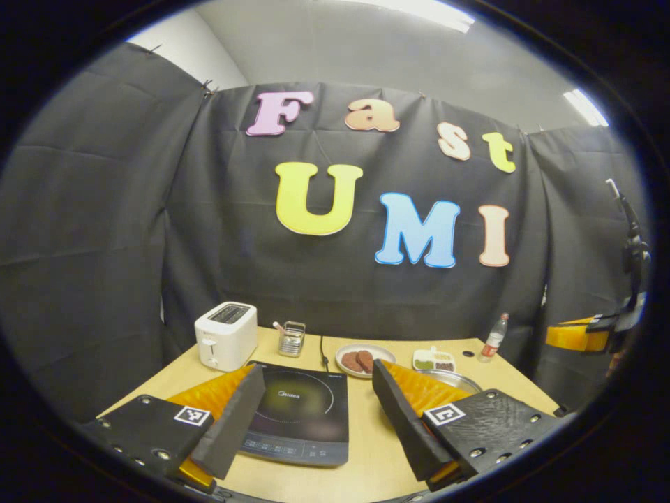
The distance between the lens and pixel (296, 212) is 0.875 m.
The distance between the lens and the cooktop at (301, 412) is 0.361 m.
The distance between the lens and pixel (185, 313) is 0.869 m.
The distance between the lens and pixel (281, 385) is 0.451 m.
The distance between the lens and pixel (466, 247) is 0.912 m.
